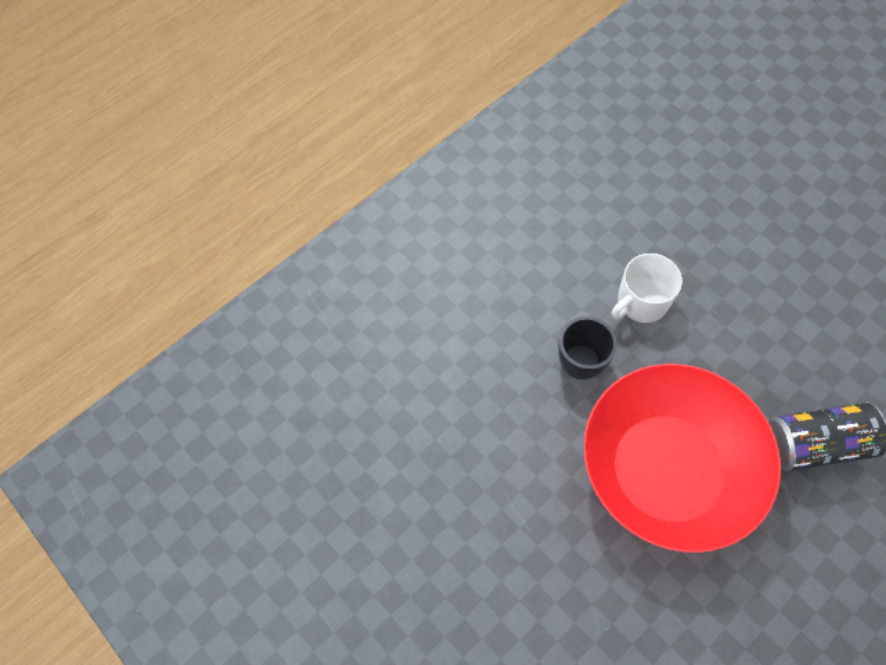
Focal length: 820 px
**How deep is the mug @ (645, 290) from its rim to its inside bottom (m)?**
0.06

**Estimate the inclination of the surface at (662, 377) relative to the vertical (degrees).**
31

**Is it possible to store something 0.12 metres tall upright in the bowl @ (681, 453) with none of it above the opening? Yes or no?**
No

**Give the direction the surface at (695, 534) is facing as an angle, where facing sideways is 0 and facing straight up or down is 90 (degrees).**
41

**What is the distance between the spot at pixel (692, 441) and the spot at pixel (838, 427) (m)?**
0.17

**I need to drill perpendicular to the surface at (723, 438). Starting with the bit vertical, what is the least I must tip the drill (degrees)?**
45

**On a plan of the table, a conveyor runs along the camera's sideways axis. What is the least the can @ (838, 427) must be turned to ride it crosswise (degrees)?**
83

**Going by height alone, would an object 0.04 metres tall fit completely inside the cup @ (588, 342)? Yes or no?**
Yes

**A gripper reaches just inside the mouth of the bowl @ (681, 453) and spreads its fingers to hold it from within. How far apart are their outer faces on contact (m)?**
0.22

